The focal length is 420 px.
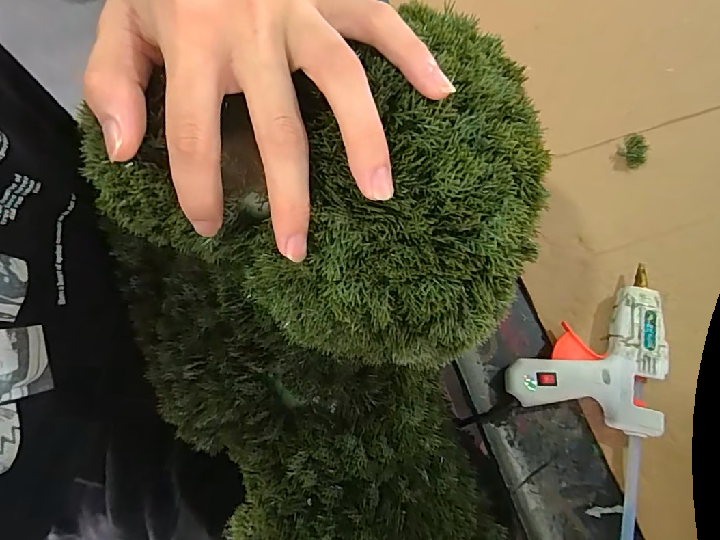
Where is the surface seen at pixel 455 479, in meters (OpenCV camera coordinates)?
(0.071, 0.155, 0.309)

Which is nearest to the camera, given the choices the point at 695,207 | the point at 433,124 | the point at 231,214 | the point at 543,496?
the point at 433,124

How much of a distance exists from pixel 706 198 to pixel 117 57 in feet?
1.614

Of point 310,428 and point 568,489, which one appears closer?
point 310,428

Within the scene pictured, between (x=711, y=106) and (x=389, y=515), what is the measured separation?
502 mm

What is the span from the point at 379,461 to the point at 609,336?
21.3 centimetres

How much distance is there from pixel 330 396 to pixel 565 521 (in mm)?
210

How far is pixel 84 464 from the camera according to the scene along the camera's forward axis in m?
0.346

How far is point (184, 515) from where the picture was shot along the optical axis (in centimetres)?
38.2

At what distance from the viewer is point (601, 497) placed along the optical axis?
1.049ft

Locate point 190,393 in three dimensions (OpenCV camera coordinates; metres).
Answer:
(-0.123, 0.090, 0.302)

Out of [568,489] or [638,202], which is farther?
[638,202]

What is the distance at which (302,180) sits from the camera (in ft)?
0.558

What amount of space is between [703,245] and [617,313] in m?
0.130

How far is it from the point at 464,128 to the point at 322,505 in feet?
0.852

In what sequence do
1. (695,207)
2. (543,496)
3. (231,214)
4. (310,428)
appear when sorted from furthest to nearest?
1. (695,207)
2. (543,496)
3. (310,428)
4. (231,214)

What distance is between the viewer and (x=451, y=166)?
174 millimetres

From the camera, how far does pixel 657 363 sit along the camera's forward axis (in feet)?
1.054

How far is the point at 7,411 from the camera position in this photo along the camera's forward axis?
27.9cm

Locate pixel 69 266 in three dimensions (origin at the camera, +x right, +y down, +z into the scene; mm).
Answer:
(-237, -3, 339)

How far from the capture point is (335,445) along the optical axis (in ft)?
0.928

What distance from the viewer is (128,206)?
0.188m

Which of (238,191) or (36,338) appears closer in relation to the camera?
(238,191)
